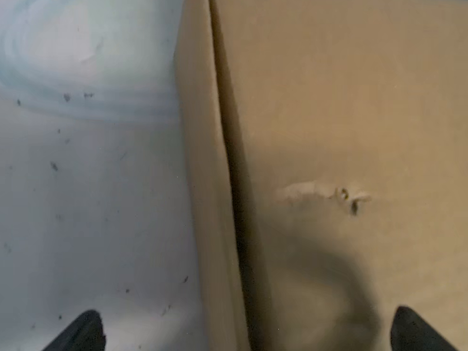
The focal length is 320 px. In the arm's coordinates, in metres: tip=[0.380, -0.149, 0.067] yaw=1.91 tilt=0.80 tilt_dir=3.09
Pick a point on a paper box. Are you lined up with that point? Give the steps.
Paper box: pixel (442, 133)
Spot straight below the gripper: (194, 290)
Offset right in the image ≈ 0.094 m
Offset up in the image ≈ 0.062 m
Image right, in the arm's axes = (cos(yaw), sin(yaw)) = (cos(1.91), sin(1.91)) = (-0.333, 0.943)
Image up, in the arm's axes = (-sin(yaw), cos(yaw)) = (-0.943, -0.333)
Move = offset right × image right + offset up × image up = 0.094 × (-0.333, 0.943) + 0.062 × (-0.943, -0.333) = (-0.090, 0.068) m
Goal = tip + move = (0.380, -0.149) + (-0.090, 0.068) = (0.290, -0.081) m
Distance to move = √((-0.090)² + 0.068²) = 0.113 m
Lined up (within 0.02 m)? 0.113 ≥ 0.02, so no
